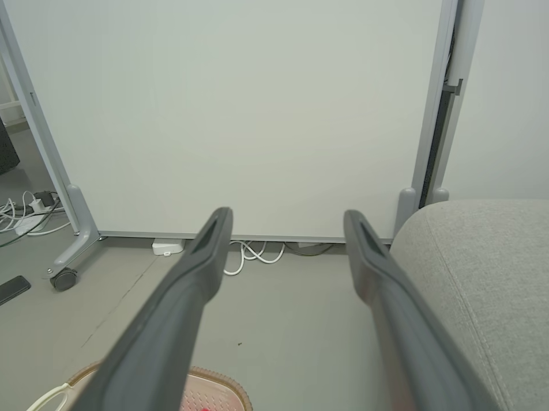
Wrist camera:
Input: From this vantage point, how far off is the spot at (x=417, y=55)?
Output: 56.0 cm
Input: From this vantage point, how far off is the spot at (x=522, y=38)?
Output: 50.8 cm
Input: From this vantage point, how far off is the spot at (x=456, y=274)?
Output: 30.8 cm
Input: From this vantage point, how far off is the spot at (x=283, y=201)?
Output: 78.2 cm
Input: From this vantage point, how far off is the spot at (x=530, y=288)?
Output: 25.6 cm
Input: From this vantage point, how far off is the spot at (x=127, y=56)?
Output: 65.4 cm
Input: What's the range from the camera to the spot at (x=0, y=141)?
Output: 178.9 cm
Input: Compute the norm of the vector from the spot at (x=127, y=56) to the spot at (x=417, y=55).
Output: 63.9 cm
